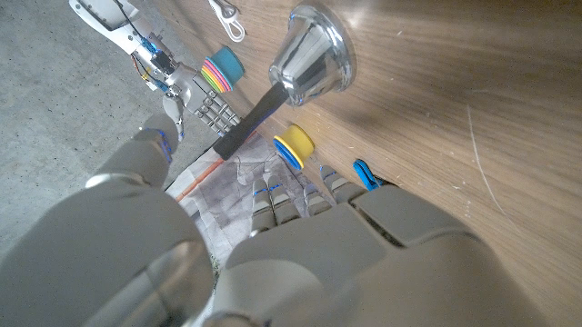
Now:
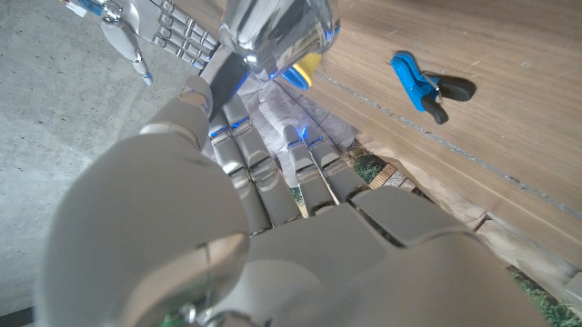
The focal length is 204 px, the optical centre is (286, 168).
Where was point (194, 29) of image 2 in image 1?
[226, 110]
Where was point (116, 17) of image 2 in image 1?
[175, 94]
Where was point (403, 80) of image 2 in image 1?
[361, 178]
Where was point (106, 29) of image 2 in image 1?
[165, 100]
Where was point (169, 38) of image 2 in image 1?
[206, 113]
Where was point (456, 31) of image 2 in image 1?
[382, 156]
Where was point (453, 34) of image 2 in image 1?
[381, 157]
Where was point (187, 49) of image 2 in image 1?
[217, 122]
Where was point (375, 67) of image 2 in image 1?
[347, 165]
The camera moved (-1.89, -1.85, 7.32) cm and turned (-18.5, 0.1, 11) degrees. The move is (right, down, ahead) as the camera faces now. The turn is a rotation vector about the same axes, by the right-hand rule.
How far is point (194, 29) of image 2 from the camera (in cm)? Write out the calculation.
Match in image 1: (226, 110)
Lens distortion: small, but non-square pixels can throw off triangulation
Depth ~ 42.0 cm
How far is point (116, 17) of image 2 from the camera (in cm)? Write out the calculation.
Match in image 1: (175, 94)
Lens distortion: small, but non-square pixels can throw off triangulation
Depth ~ 34.3 cm
